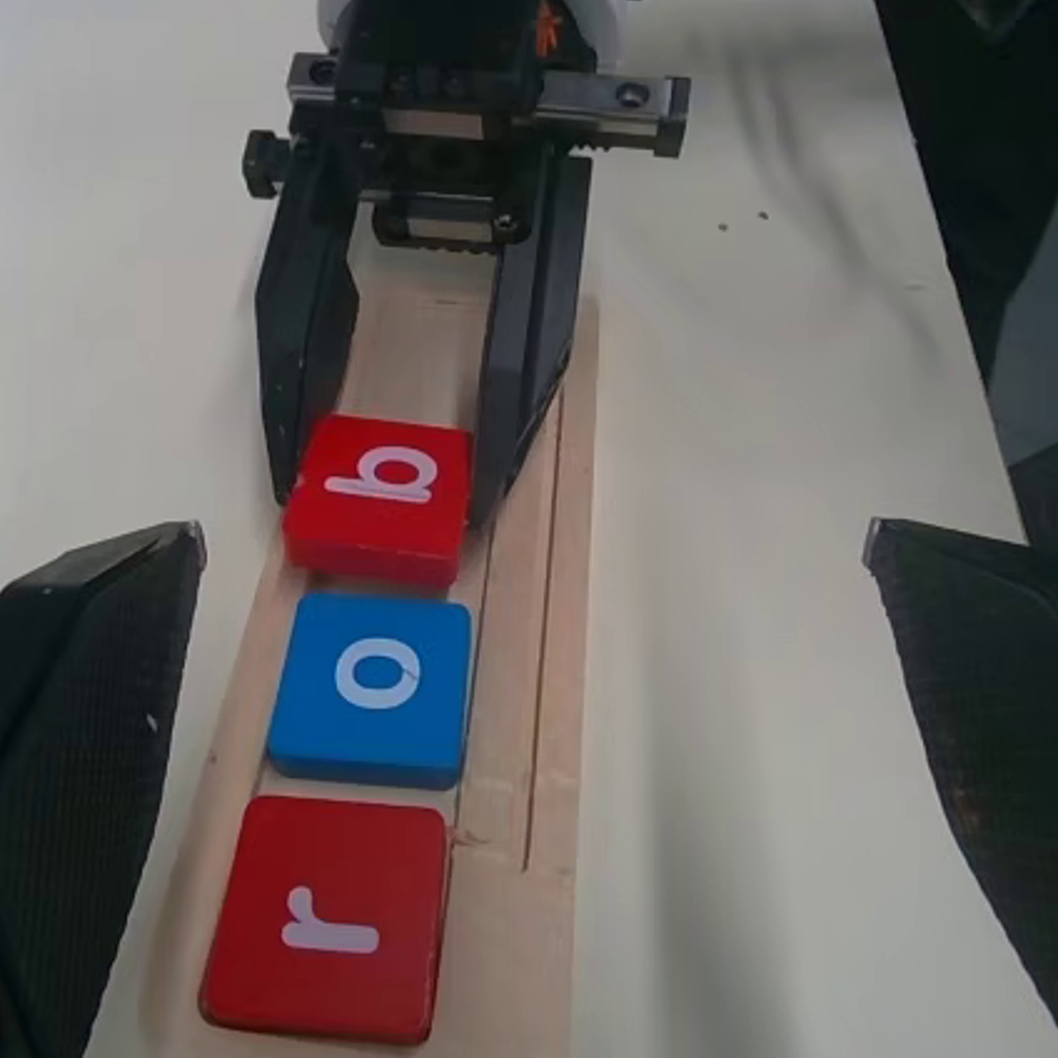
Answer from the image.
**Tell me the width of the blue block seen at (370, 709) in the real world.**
about 3.0 cm

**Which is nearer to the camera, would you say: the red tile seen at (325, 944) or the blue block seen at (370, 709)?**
the red tile

